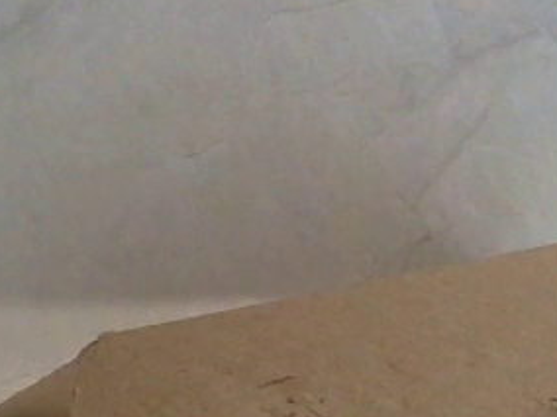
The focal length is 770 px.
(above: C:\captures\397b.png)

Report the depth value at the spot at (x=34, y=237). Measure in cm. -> about 25.9 centimetres
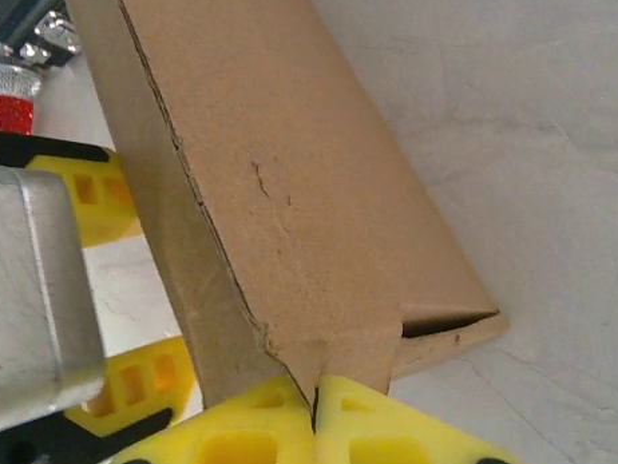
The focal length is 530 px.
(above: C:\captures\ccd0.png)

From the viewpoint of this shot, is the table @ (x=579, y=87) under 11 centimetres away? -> no
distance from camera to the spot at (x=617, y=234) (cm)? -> about 23.4 centimetres
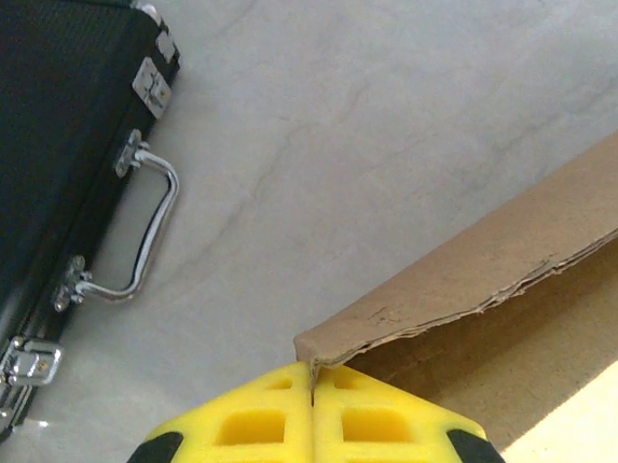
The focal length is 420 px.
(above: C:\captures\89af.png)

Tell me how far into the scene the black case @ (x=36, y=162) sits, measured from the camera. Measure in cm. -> about 25.3 centimetres
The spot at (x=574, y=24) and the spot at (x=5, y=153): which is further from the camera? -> the spot at (x=574, y=24)
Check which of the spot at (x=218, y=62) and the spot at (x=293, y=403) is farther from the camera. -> the spot at (x=218, y=62)
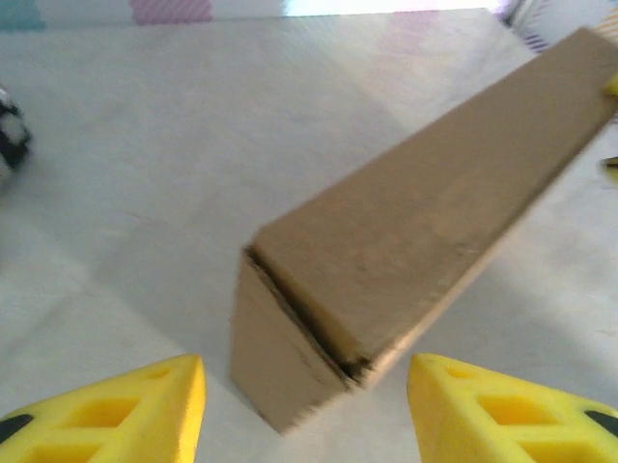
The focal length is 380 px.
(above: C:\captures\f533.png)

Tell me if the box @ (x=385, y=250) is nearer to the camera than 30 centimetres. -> yes
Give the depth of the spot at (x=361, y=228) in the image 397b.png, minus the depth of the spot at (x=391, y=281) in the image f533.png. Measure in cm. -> 23.0 centimetres
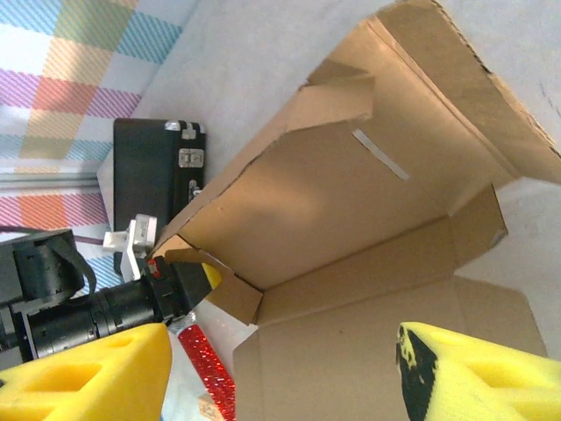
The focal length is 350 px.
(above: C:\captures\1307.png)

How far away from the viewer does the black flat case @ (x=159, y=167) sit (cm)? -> about 50.8 centimetres
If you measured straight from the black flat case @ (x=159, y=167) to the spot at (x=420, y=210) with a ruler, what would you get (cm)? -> about 37.3 centimetres
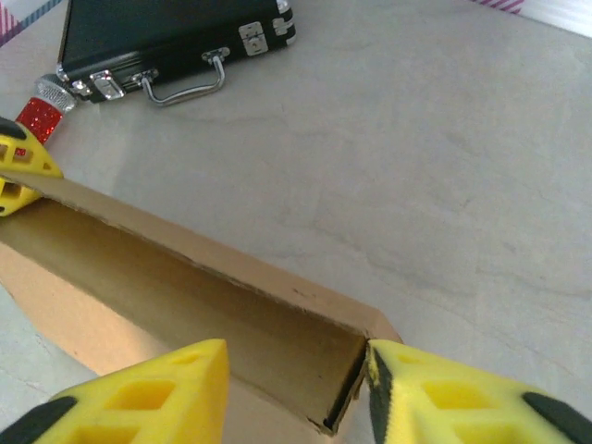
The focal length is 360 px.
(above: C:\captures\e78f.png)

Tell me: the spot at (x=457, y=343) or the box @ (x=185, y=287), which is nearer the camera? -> the box @ (x=185, y=287)
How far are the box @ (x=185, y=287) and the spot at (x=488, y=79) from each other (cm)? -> about 38.2 centimetres
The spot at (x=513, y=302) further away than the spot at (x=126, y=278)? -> yes
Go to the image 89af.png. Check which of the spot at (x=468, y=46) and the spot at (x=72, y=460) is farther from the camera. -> the spot at (x=468, y=46)
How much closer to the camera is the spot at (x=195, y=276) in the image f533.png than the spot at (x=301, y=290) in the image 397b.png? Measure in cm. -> 5.3 centimetres
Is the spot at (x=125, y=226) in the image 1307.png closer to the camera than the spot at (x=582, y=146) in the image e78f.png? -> no
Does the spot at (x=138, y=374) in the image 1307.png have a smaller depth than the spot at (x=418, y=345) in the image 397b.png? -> yes
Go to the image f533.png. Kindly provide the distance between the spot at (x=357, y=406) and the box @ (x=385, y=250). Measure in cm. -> about 16.8 centimetres
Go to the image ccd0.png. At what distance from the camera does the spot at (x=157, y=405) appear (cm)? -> about 16.1 centimetres
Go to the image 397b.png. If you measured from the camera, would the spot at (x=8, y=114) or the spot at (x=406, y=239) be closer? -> the spot at (x=8, y=114)
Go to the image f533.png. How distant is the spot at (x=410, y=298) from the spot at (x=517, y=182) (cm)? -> about 7.3 centimetres
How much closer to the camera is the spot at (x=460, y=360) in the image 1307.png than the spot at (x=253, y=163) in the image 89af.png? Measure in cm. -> 24.1 centimetres
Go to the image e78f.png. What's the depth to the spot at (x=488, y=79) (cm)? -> about 38.4 centimetres
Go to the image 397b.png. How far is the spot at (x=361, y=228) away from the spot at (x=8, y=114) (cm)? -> about 15.9 centimetres
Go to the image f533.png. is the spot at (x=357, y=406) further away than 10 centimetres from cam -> yes
